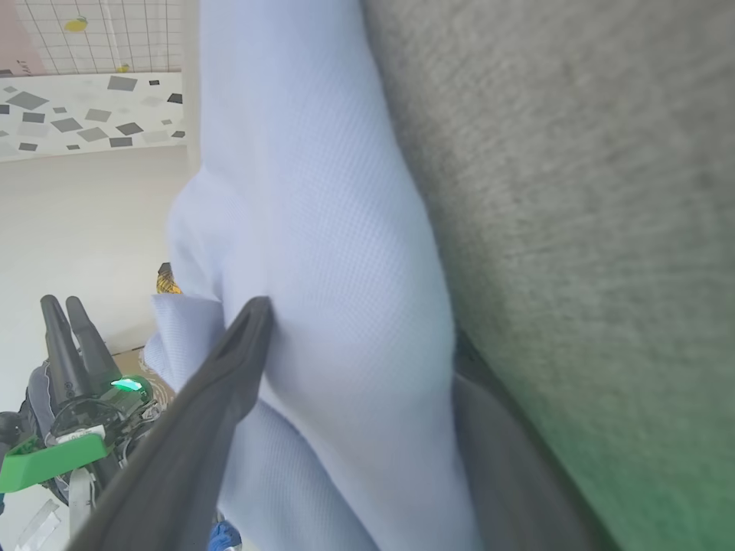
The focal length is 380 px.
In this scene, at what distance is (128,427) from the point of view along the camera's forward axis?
291 millimetres

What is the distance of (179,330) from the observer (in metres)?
0.142

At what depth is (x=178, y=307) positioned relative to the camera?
0.145 meters

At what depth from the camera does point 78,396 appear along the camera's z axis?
10.86 inches

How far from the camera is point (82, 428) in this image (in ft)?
0.876

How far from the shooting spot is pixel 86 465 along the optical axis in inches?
10.05

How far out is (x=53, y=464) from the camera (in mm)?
237
